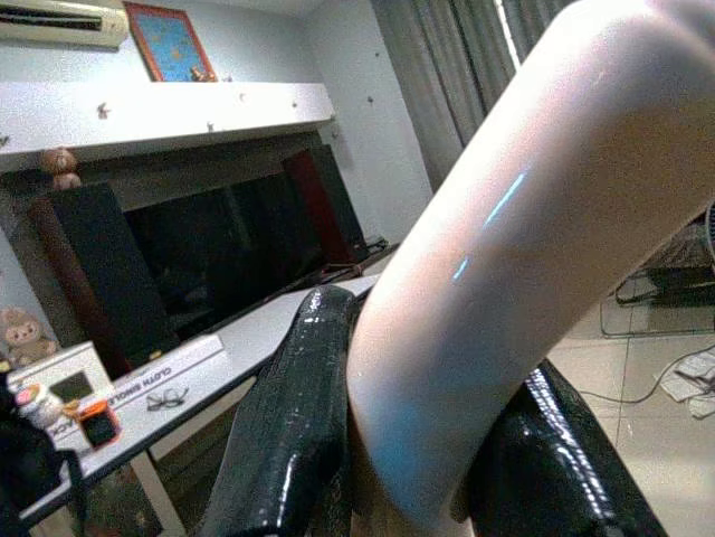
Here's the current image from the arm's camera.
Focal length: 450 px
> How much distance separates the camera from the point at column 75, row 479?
about 819 millimeters
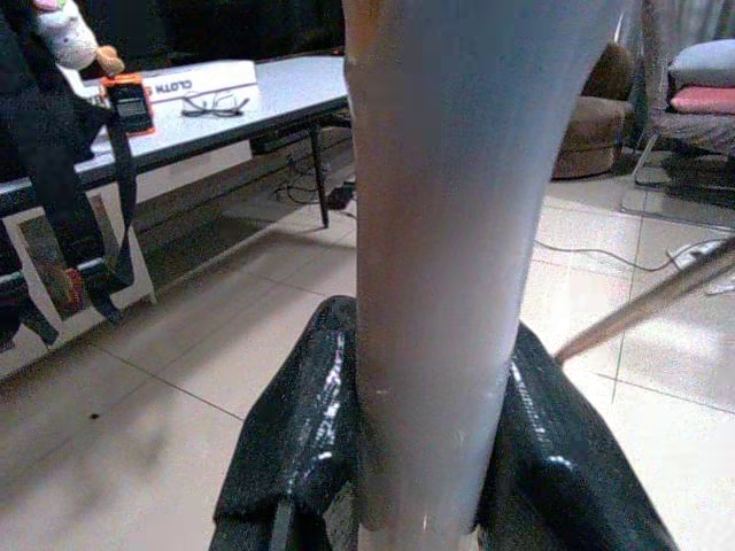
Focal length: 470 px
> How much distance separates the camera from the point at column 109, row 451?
about 902 millimeters
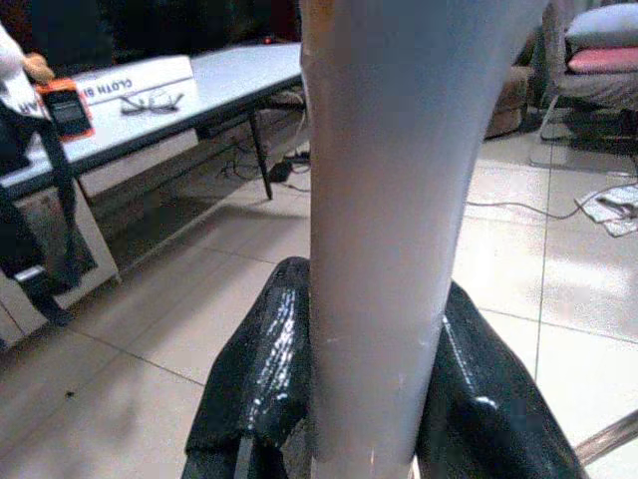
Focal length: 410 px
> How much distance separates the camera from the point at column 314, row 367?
about 66 millimeters
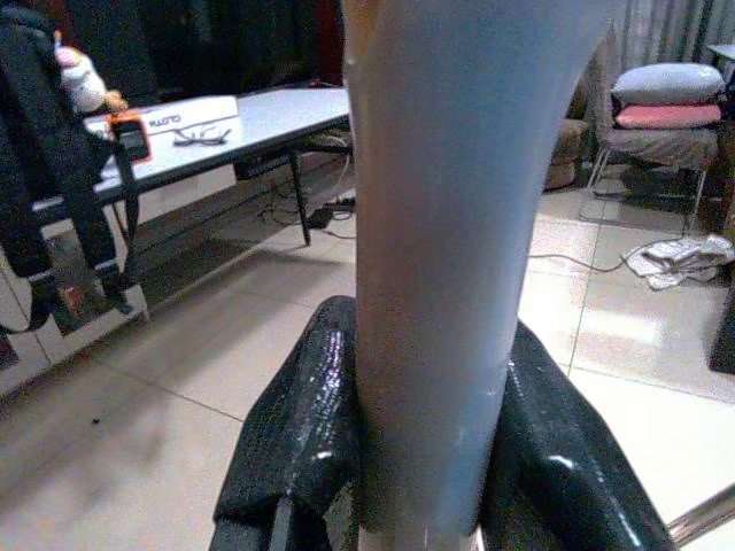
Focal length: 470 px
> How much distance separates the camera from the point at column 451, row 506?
about 66 millimeters
